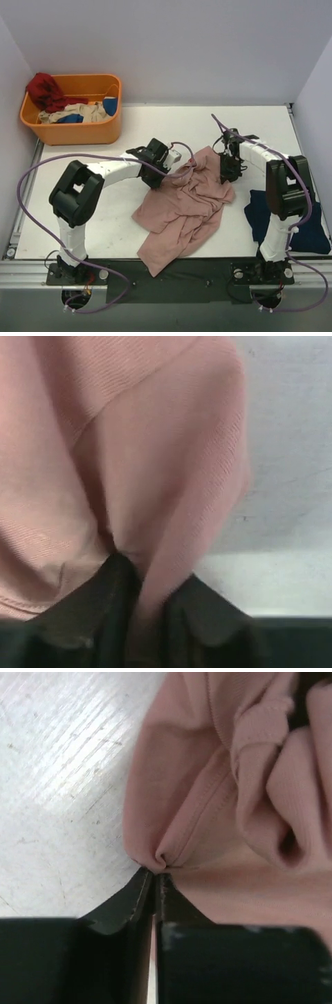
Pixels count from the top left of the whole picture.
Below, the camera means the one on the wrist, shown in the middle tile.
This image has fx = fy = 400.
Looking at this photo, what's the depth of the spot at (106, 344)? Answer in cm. Close to 10.1 cm.
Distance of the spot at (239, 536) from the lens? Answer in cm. Looks like 14.2 cm.
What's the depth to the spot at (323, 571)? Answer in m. About 0.152 m from the camera.
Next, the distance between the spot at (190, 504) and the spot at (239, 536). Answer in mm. 39 mm
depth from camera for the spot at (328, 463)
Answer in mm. I'd say 123 mm.
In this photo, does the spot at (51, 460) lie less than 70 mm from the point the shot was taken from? no
